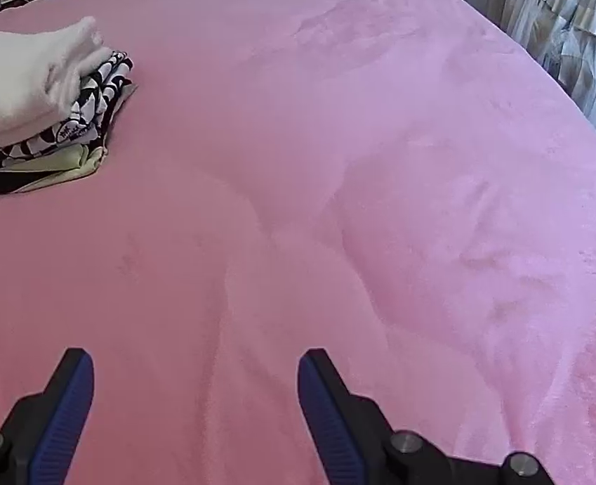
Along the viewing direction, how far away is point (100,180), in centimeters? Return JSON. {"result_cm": 53.1}
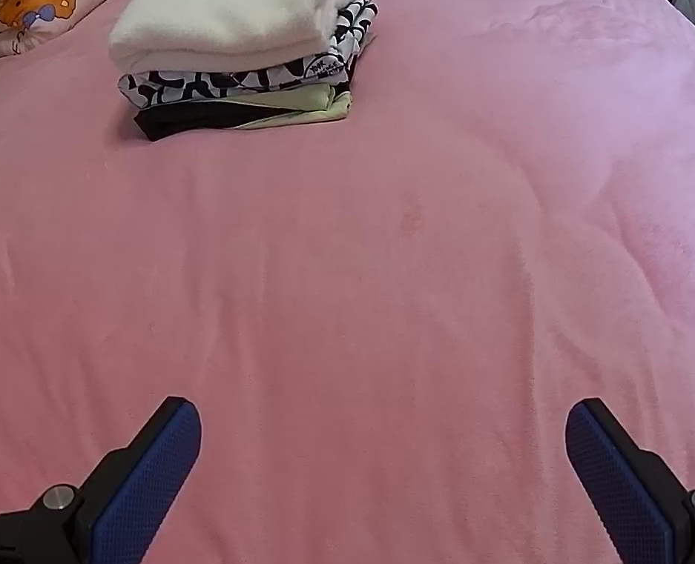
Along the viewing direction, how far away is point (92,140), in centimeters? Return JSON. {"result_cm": 53.7}
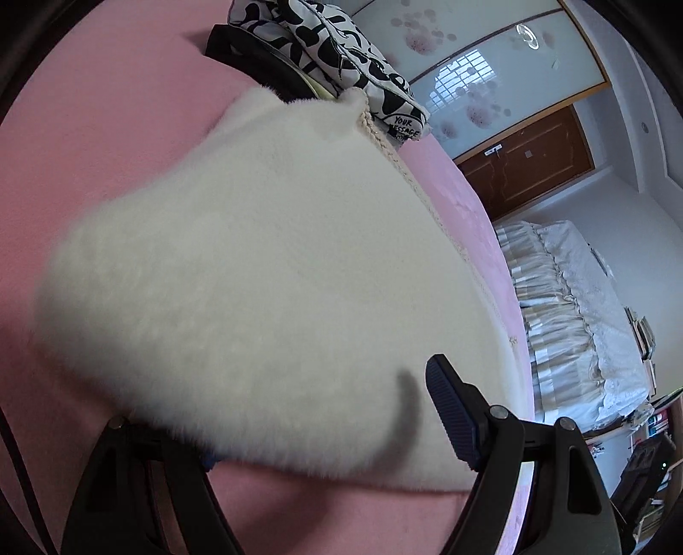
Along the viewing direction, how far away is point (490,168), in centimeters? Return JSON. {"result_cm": 223.5}
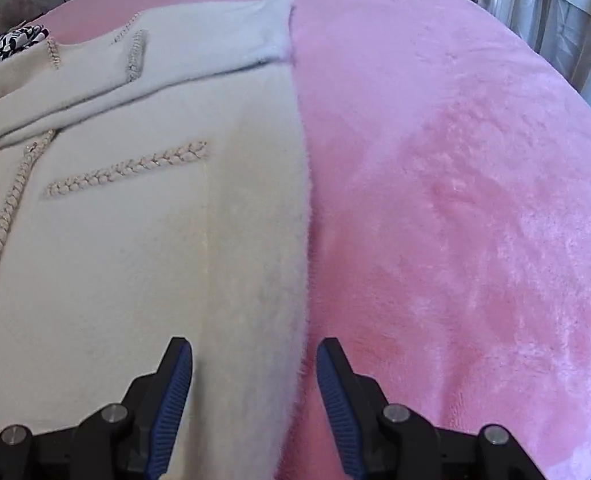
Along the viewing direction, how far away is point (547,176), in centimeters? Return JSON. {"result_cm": 19.0}
